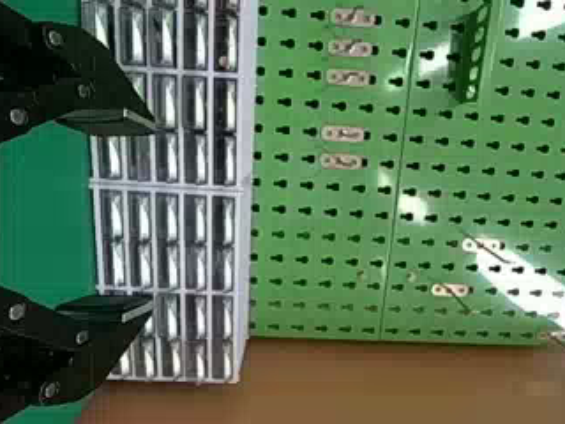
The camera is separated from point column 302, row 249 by 831 mm.
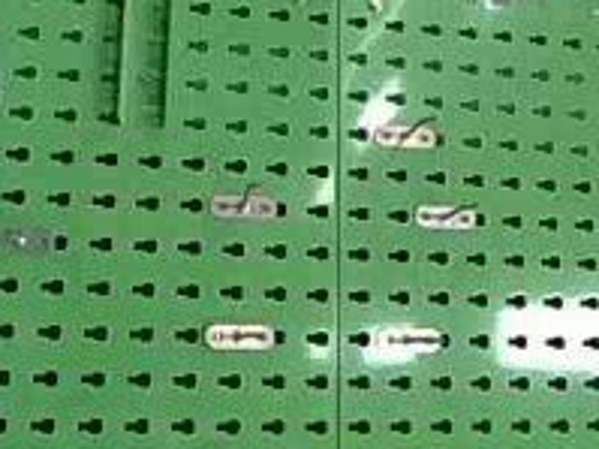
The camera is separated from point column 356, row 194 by 873 mm.
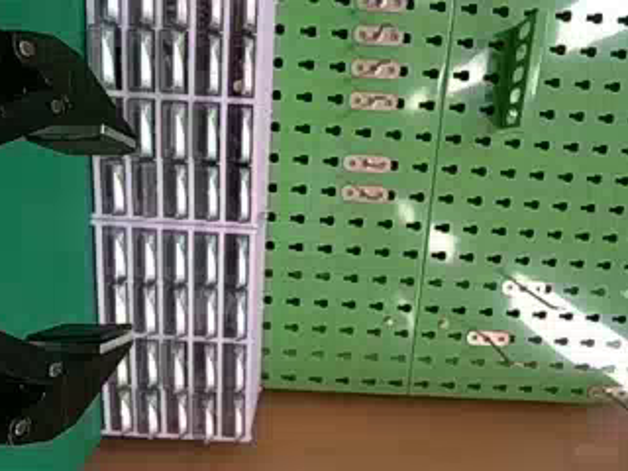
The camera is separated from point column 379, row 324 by 841 mm.
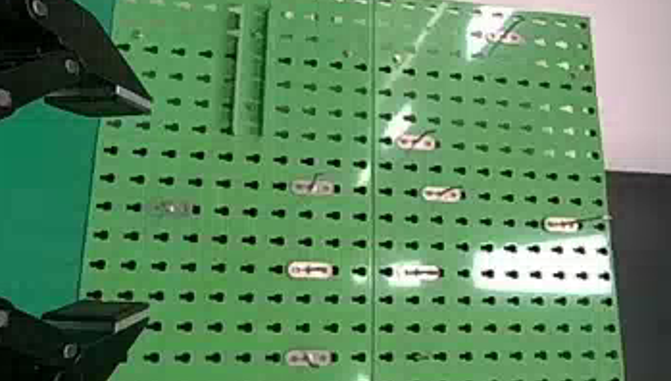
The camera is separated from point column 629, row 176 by 1037 mm.
